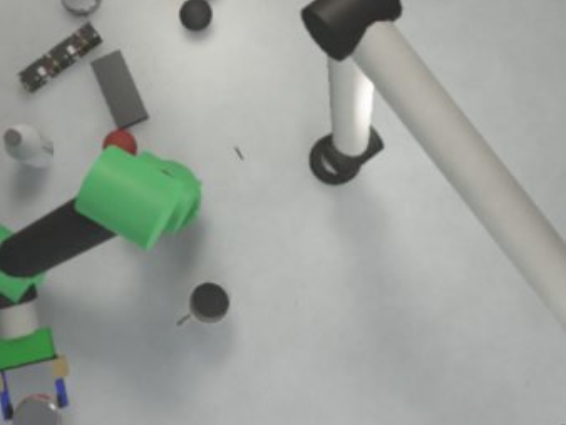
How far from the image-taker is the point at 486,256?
1.314m

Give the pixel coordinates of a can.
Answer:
(37, 420)

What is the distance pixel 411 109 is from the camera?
727 millimetres

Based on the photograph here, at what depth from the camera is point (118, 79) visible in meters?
1.254

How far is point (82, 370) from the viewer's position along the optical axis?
1239 millimetres

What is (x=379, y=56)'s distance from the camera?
70.8 cm

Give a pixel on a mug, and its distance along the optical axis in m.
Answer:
(208,303), 1.262 m

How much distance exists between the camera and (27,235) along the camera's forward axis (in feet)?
3.301

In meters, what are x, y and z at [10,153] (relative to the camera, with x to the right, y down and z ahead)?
(-0.505, -0.107, 1.120)

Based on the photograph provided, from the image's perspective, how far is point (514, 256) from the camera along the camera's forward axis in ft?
2.555

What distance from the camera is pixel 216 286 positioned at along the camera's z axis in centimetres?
126.5

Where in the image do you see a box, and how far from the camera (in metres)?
(119, 91), 1.253 metres
